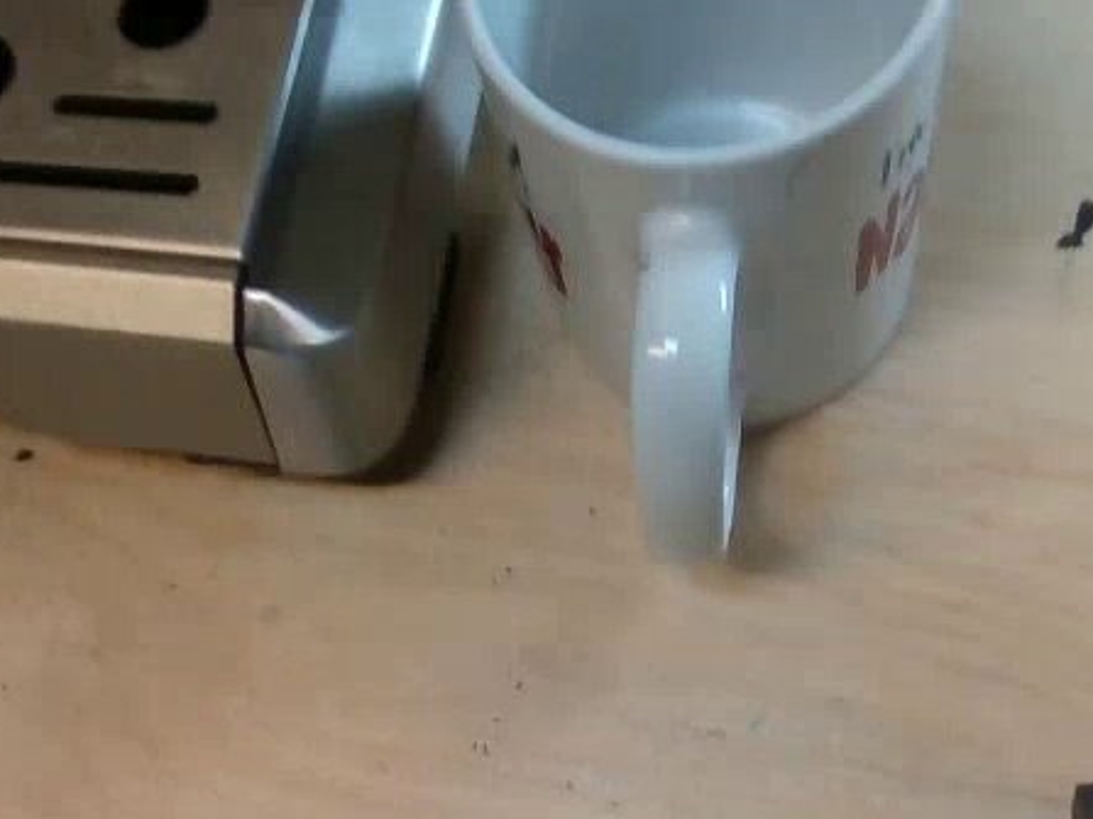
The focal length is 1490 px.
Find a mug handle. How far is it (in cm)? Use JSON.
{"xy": [685, 394], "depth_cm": 24.0}
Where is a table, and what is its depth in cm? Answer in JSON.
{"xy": [580, 712], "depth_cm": 30.7}
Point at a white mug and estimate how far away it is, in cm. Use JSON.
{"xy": [702, 174], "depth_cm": 23.3}
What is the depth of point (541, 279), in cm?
33.8
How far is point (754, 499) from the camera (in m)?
0.318
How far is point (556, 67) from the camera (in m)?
0.291
